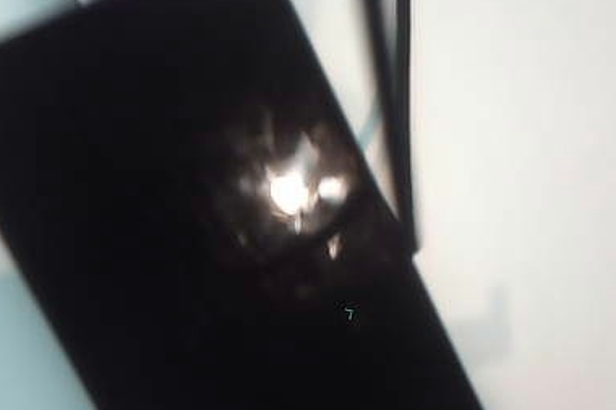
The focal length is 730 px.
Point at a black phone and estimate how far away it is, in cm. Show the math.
Position in the image: (154, 146)
Edge pixels: (93, 399), (406, 243)
Size in the image = sqrt((406 - 93)^2 + (399 - 243)^2) = 350 px
Physical size ≈ 7.9 cm
Distance = focal length * physical size / size in the image = 730 * 7.9 / 350 = 16.5 cm
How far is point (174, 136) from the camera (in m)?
0.154
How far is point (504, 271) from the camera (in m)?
0.198
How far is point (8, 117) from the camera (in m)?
0.143
